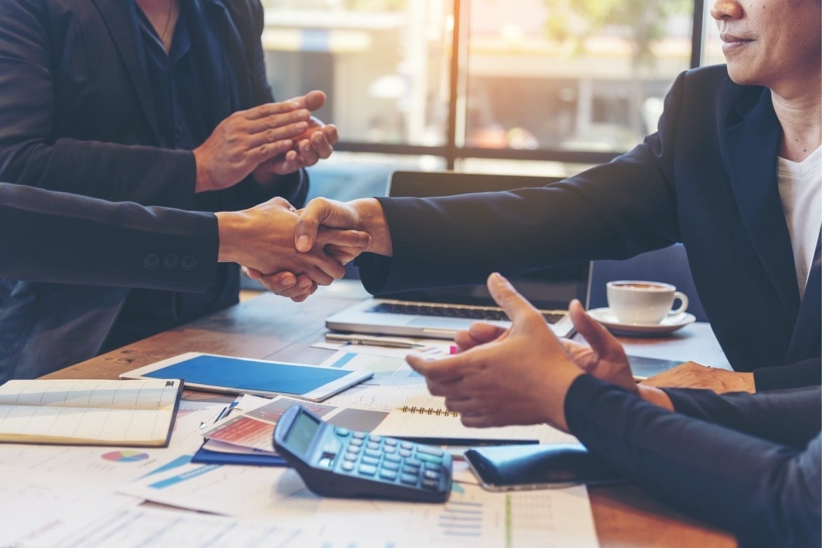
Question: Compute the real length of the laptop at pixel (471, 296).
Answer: 0.36 m

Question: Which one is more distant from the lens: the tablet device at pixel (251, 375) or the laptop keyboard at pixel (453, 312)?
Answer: the laptop keyboard

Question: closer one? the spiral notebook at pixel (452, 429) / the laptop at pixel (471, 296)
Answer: the spiral notebook

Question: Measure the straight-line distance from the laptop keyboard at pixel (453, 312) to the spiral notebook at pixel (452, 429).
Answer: 0.50 m

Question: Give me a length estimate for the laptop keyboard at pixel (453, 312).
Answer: 0.26 m

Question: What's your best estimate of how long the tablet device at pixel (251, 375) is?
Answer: 0.26 m

